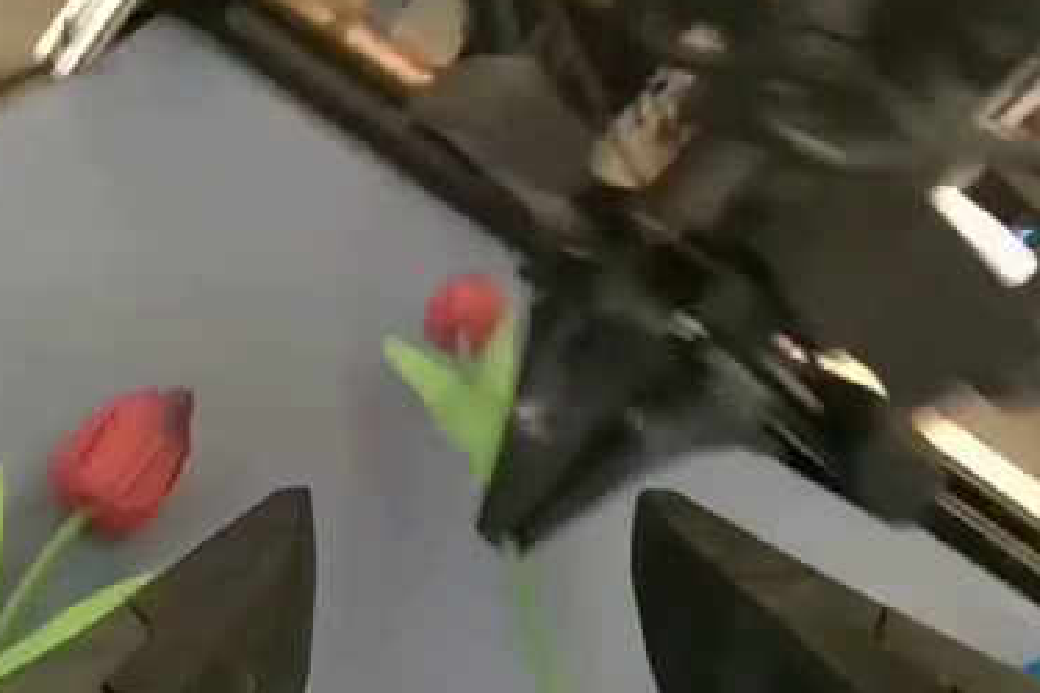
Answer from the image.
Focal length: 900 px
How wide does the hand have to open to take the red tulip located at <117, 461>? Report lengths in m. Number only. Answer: 0.033
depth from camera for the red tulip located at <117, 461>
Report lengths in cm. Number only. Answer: 25.5
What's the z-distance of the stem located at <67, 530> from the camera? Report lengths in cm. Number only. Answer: 26.5
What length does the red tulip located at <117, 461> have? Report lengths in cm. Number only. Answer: 4.8
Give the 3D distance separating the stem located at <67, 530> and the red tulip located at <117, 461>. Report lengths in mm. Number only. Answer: 30
